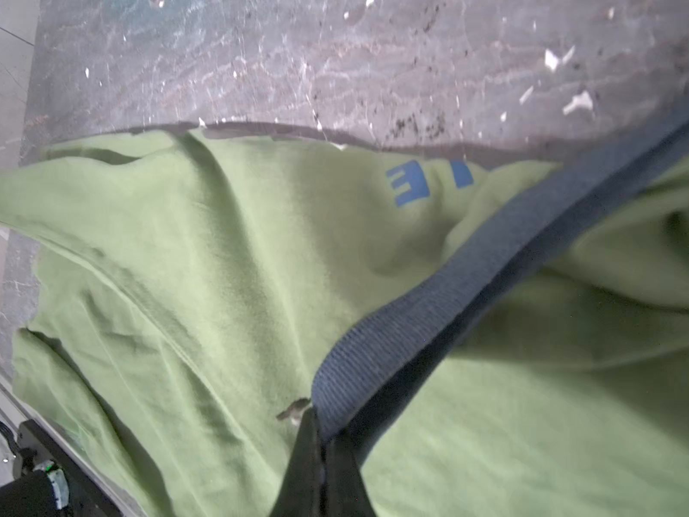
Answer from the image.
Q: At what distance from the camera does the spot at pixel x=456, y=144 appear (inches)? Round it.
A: 6 inches.
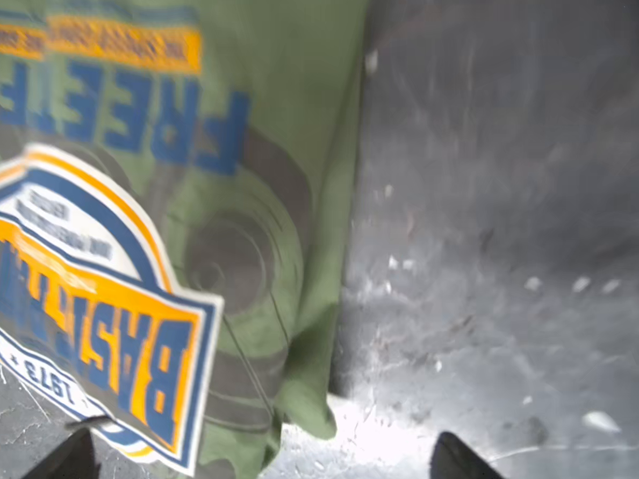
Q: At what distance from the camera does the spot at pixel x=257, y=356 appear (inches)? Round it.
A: 5 inches.
